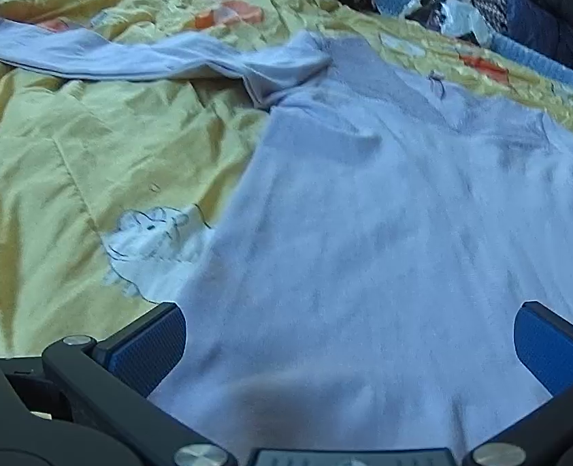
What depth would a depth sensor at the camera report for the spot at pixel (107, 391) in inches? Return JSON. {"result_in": 3.2}
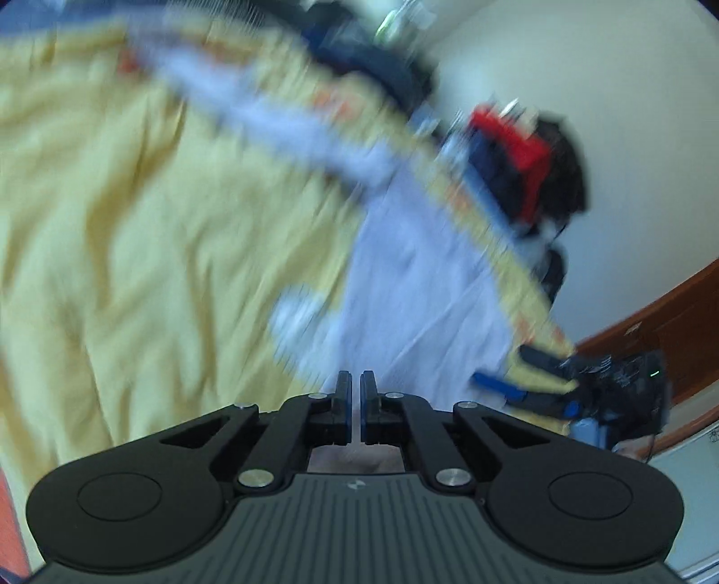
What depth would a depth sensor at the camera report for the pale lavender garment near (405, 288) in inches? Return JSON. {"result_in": 13.0}
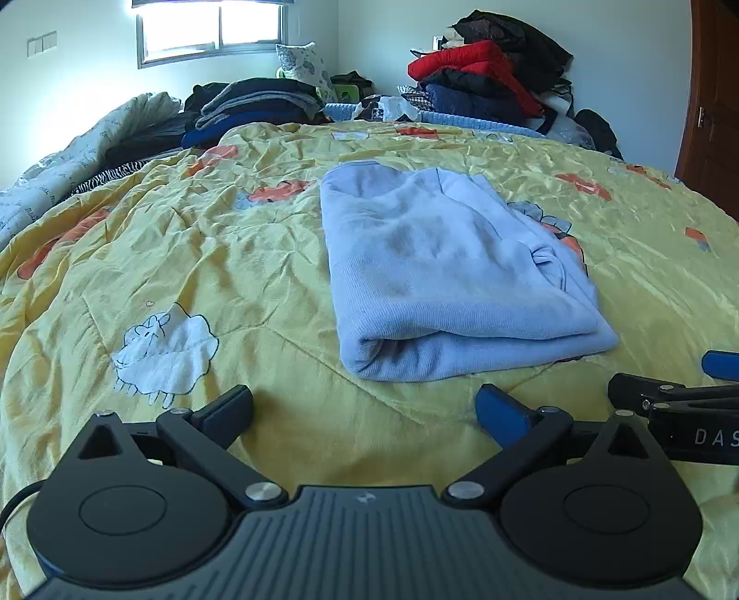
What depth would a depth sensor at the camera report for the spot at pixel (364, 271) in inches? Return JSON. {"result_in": 6.8}
